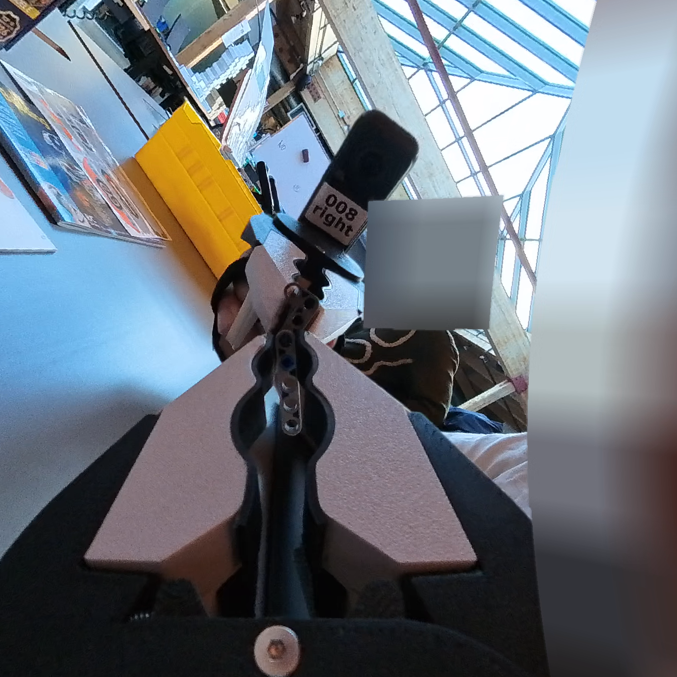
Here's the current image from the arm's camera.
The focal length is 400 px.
Say which is nearer to the lens: the point at (x=249, y=418) or the point at (x=249, y=115).
A) the point at (x=249, y=115) B) the point at (x=249, y=418)
B)

Which is nearer in depth, the point at (x=11, y=259) or the point at (x=472, y=561)?
A) the point at (x=472, y=561) B) the point at (x=11, y=259)
A)

Compute the depth difference, the point at (x=237, y=53) minus the point at (x=140, y=412).
A) 494.6 cm B) 265.0 cm C) 141.9 cm
A)

